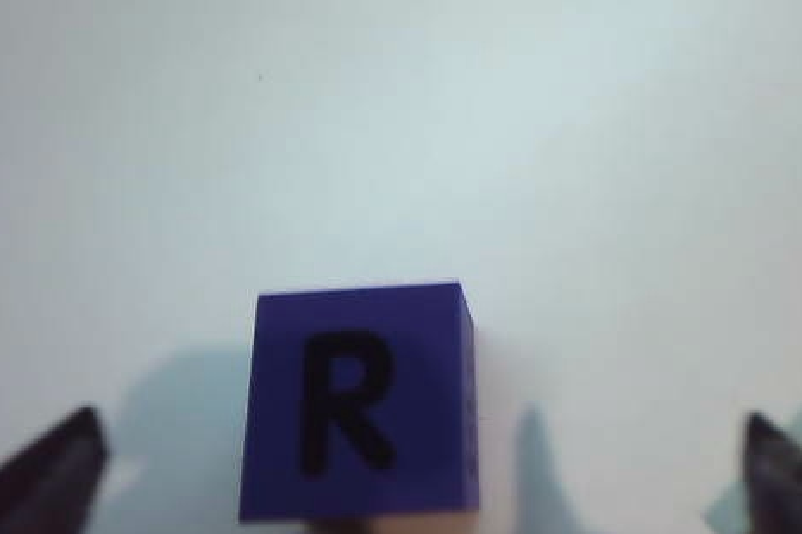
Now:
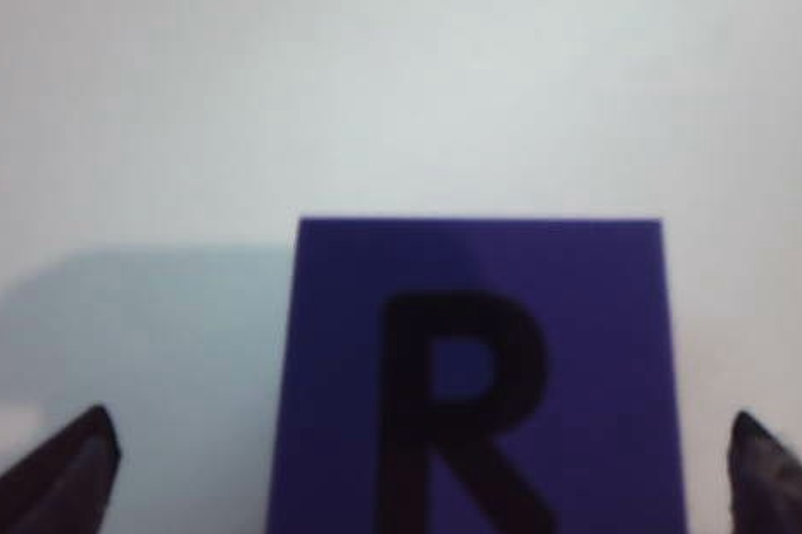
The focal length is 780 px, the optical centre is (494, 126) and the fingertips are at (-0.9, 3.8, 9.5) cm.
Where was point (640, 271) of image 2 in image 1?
[446, 310]
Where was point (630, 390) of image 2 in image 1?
[439, 377]
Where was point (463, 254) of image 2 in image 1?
[347, 309]
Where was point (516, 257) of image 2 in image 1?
[377, 309]
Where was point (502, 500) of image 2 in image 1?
[370, 439]
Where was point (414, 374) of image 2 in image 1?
[323, 376]
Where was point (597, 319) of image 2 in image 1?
[422, 340]
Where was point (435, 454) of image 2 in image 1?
[332, 423]
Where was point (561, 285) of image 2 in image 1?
[402, 322]
